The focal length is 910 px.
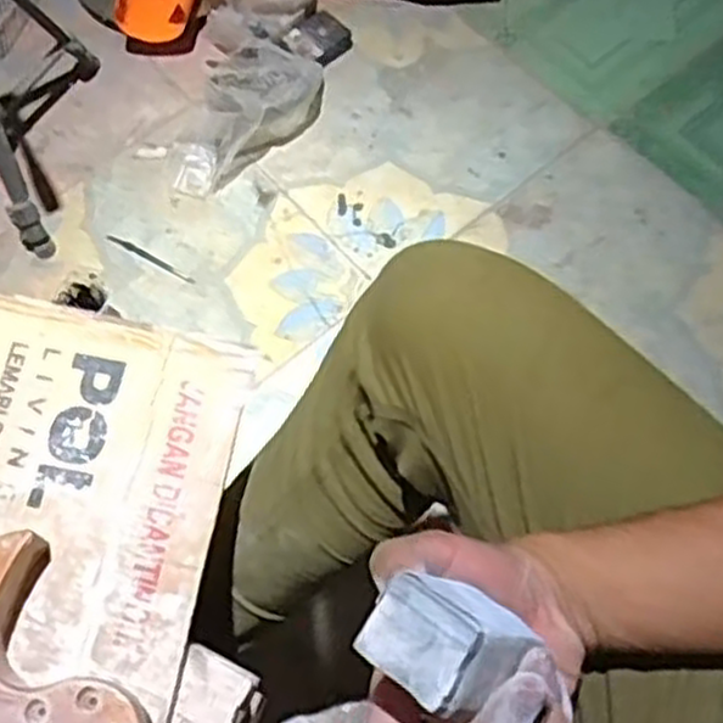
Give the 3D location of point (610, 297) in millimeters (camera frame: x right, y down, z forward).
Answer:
(307, -81, 1179)

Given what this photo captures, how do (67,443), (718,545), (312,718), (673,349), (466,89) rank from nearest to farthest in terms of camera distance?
(718,545)
(67,443)
(312,718)
(673,349)
(466,89)

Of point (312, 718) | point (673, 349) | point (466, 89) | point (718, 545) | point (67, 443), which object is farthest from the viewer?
point (466, 89)

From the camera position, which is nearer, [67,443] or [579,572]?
[579,572]

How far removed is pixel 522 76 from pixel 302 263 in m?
0.423

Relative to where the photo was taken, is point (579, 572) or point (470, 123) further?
point (470, 123)

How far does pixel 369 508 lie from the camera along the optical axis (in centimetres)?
63.2

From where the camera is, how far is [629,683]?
1.605 feet

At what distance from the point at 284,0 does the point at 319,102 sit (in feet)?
0.522

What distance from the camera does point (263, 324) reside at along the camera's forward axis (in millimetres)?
1148

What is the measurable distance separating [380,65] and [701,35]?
0.449m

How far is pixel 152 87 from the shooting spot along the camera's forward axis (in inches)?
50.28

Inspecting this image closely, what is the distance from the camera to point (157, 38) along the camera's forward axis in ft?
4.114

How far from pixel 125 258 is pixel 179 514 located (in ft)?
2.047

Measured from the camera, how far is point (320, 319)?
1.143m

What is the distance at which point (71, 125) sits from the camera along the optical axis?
122.8 centimetres

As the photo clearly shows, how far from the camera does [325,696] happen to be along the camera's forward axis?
988mm

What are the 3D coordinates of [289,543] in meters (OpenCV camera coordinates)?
(-0.053, 0.130, 0.655)

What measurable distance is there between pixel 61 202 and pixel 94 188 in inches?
1.93

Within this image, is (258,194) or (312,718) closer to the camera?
(312,718)

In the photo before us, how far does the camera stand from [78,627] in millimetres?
586

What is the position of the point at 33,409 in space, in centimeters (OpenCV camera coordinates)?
(-23.7, 3.5, 63.5)

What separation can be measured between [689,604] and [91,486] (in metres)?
0.380
